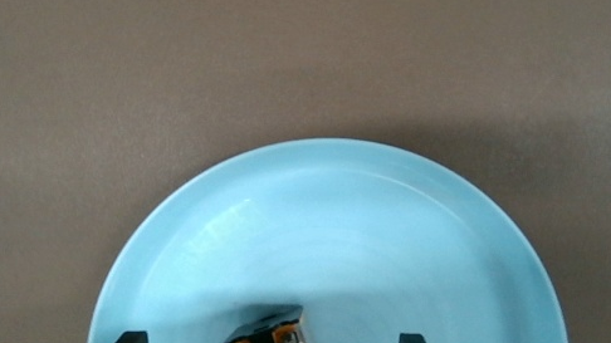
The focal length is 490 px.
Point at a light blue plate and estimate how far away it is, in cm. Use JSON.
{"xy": [356, 231], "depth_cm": 20.0}
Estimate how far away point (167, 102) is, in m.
0.201
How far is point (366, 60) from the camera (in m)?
0.201
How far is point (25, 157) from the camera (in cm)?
20.1
